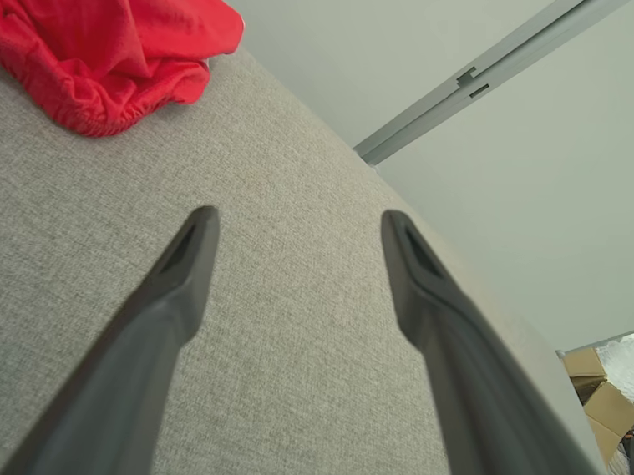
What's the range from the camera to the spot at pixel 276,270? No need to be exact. 24 centimetres
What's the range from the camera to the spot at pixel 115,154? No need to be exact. 19 centimetres
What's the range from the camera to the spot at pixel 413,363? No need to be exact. 31 centimetres
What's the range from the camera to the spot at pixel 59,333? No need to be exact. 14 centimetres
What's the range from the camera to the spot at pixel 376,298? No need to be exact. 31 centimetres
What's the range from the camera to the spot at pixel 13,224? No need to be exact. 14 centimetres
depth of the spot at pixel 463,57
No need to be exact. 66 centimetres
